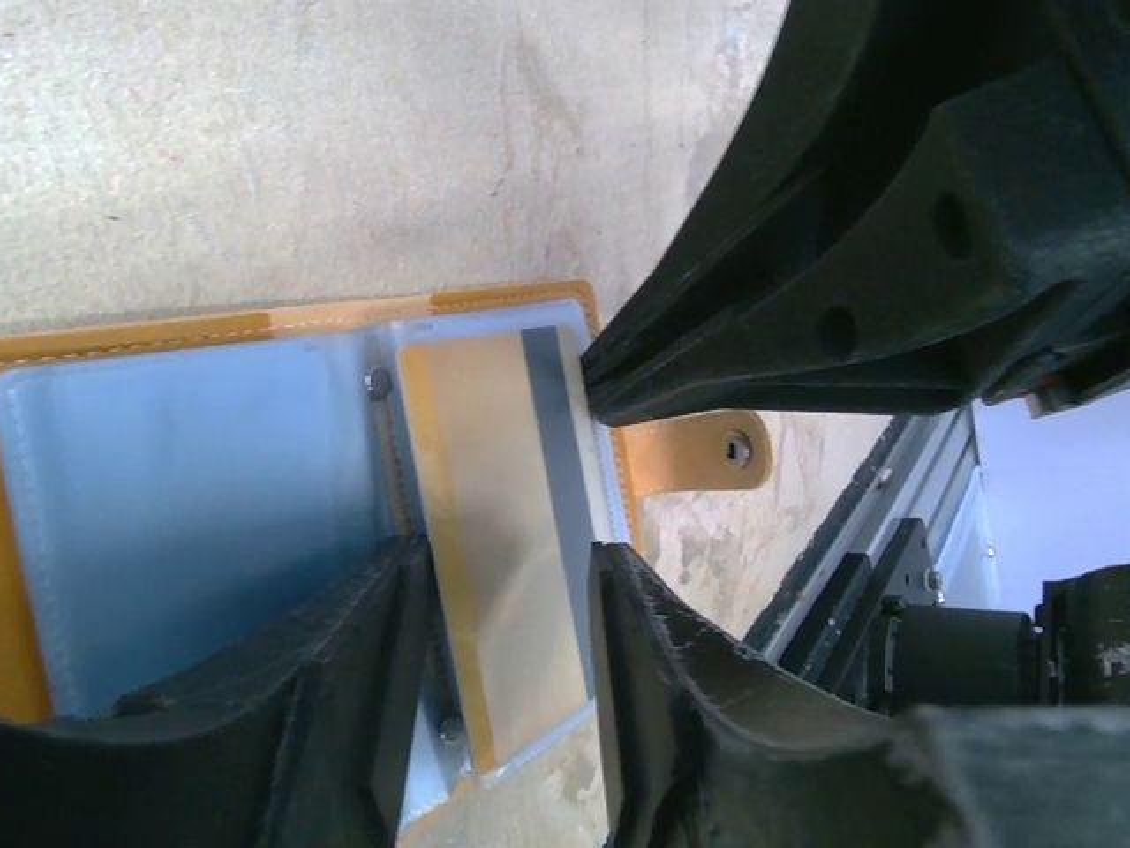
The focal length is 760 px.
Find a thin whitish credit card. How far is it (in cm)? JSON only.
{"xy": [491, 387], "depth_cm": 16.0}
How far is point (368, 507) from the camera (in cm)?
13.9
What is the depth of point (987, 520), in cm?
60.1
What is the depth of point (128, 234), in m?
0.117
